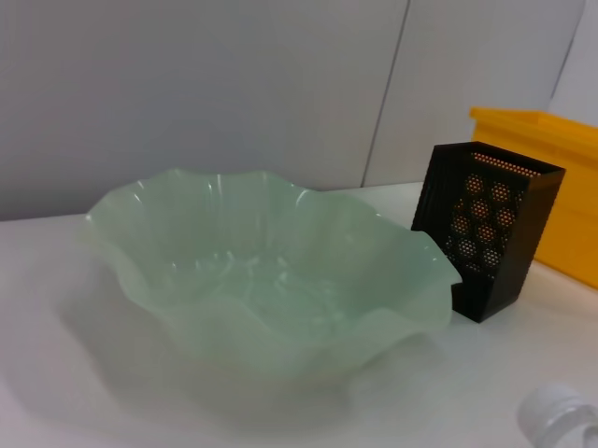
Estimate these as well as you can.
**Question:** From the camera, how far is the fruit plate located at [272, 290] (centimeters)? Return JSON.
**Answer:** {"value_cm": 38.5}

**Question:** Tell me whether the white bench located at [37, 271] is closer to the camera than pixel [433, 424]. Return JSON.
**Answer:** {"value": false}

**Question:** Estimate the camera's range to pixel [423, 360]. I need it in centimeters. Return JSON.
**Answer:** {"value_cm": 34.6}

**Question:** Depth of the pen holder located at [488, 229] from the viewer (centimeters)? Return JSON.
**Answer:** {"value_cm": 38.9}

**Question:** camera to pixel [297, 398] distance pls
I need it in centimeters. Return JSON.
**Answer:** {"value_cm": 29.1}

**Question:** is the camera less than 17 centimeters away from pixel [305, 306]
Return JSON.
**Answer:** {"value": false}

